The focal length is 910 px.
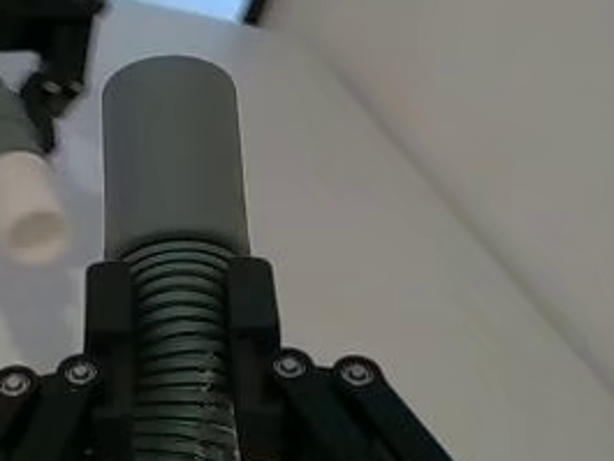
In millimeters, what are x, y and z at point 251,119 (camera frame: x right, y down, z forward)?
(-47, -91, 743)

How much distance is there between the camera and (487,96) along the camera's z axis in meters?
0.78

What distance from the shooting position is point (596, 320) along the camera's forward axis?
68.6cm

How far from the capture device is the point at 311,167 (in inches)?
28.22

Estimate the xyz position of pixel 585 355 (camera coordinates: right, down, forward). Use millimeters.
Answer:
(185, 84, 670)

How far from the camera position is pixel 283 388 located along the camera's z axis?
0.497 ft

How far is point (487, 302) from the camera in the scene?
64.8 cm

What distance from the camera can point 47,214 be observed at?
0.26m

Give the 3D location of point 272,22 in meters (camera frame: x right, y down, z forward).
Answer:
(-0.042, -0.247, 1.074)

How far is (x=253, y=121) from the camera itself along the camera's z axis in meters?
0.74

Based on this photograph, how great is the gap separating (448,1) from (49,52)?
548 mm

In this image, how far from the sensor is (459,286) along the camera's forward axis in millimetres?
654

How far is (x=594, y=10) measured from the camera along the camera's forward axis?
0.69 m
